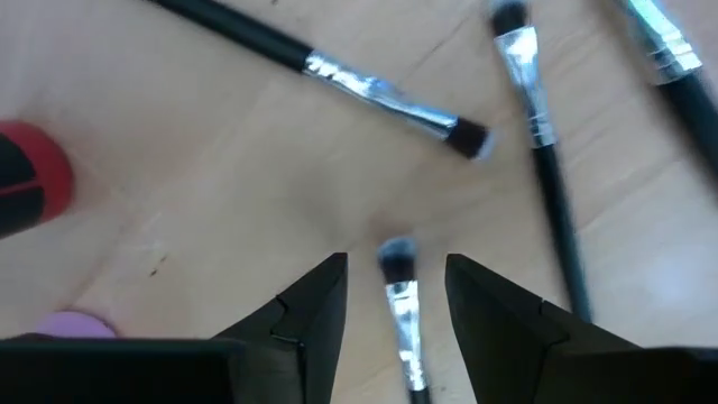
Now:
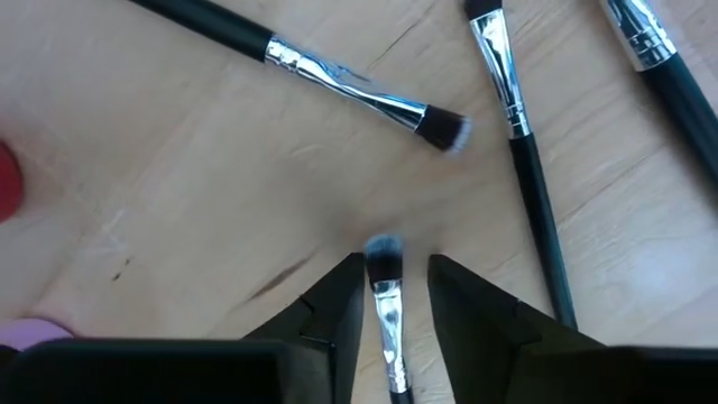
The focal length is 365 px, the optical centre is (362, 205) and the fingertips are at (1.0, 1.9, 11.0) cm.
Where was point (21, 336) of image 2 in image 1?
[58, 328]
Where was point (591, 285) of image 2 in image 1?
[611, 287]
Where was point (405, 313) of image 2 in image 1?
[422, 313]
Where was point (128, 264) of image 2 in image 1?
[163, 261]
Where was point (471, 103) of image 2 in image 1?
[497, 114]
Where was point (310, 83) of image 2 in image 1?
[343, 94]
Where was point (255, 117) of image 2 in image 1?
[290, 125]
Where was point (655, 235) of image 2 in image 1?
[674, 240]
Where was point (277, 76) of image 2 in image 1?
[312, 87]
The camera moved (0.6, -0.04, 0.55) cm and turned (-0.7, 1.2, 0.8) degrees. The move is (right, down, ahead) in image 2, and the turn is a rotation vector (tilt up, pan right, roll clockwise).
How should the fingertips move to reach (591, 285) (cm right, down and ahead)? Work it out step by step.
Same point in image 1: (611, 287)
Lens distortion: small
Corrected for the turn = (611, 287) rotated by (0.7, -1.2, -0.8) degrees = (600, 278)
Parallax in x = 600 - 591 = 9 px, too small to triangulate
Estimated depth: about 11.0 cm
Right of the camera = (x - centre x) * depth / focal length = (591 - 362) * 11.0 / 365 = 6.9 cm
Down from the camera = (y - centre y) * depth / focal length = (285 - 205) * 11.0 / 365 = 2.4 cm
Offset = (right, down, depth) - fingertips = (6.9, 2.4, 11.0) - (1.0, 1.9, 11.0) = (5.9, 0.5, 0.0) cm
Would closing now pinch that exact spot? no
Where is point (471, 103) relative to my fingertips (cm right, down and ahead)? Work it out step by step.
Same point in image 1: (497, 114)
Lens distortion: small
Corrected for the turn = (497, 114) rotated by (0.7, -1.2, -0.8) degrees = (487, 108)
Parallax in x = 487 - 471 = 16 px
Pixels from centre = 487 - 362 = 125 px
Depth = (focal length * move right - pixels from centre * move ahead) / parallax = (365 * 0.6 - 125 * 0.55) / 16 = (219 - 68.75) / 16 = 150.25 / 16 = 9.4 cm
Right of the camera = (x - centre x) * depth / focal length = (471 - 362) * 9.4 / 365 = 2.8 cm
Down from the camera = (y - centre y) * depth / focal length = (103 - 205) * 9.4 / 365 = -2.6 cm
Offset = (right, down, depth) - fingertips = (2.8, -2.6, 9.4) - (1.0, 1.9, 11.0) = (1.8, -4.5, -1.6) cm
Would closing now pinch that exact spot? no
